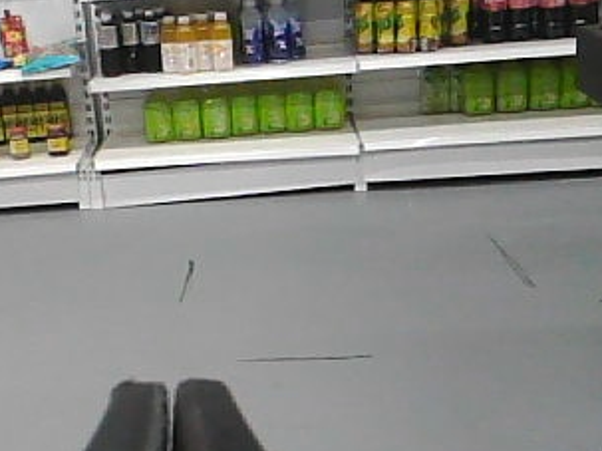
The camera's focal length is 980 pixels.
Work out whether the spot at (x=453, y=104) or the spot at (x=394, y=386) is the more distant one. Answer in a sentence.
The spot at (x=453, y=104) is deeper.

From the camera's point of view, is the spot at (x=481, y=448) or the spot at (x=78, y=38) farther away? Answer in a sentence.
It's the spot at (x=78, y=38).

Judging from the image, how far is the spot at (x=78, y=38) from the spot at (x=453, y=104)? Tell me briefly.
roughly 1.33m

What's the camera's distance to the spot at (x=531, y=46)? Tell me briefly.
Approximately 3.22m.

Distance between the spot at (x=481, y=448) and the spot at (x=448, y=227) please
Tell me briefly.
~1.14m

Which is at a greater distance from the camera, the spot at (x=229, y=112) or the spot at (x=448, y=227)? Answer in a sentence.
The spot at (x=229, y=112) is further.

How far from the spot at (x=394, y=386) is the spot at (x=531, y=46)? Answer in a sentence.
I get 1.57m.

